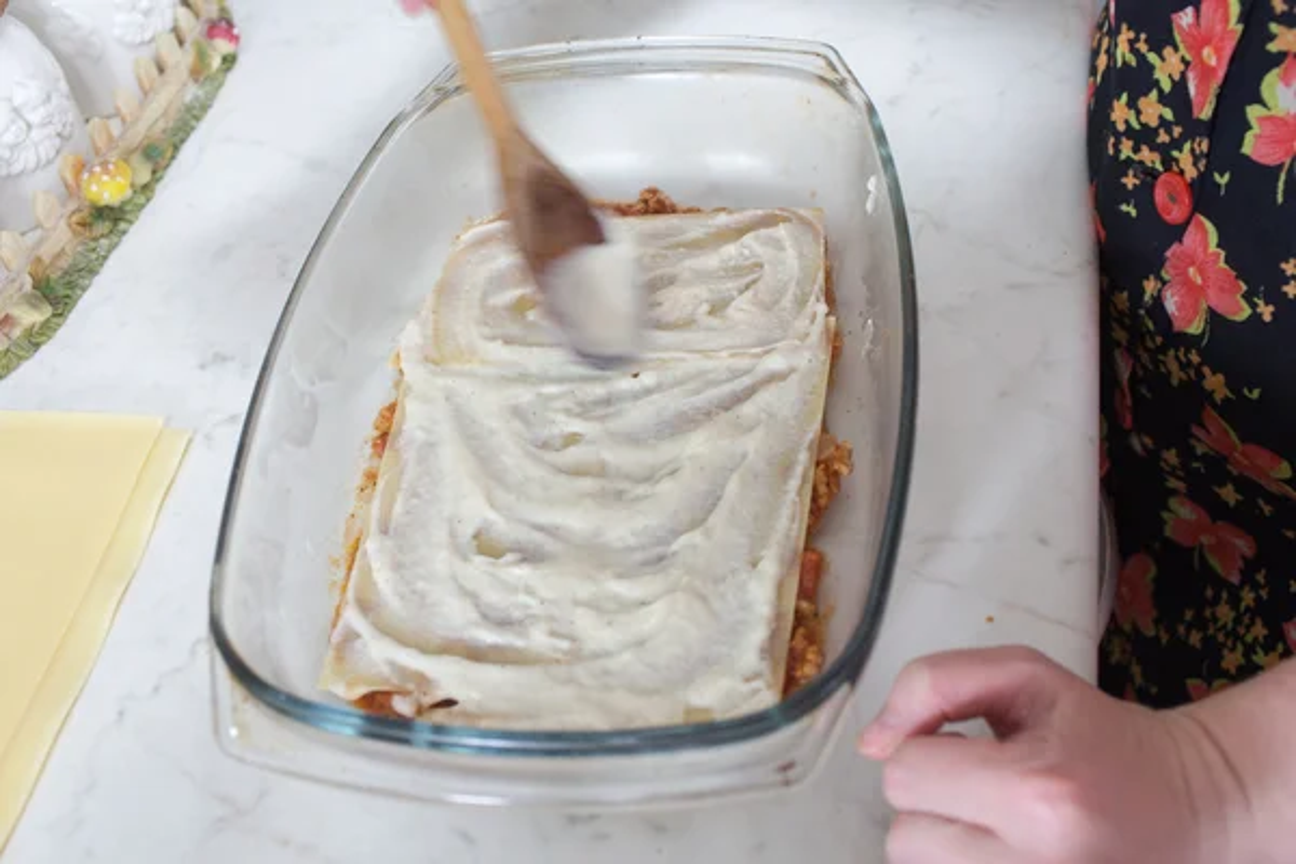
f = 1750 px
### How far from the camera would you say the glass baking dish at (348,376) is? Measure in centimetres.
Approx. 64 cm.

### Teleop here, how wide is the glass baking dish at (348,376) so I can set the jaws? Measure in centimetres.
Approx. 24 cm.

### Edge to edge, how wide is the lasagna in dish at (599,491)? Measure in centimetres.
Approx. 18 cm.

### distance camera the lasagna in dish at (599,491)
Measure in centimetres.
Approx. 58 cm.

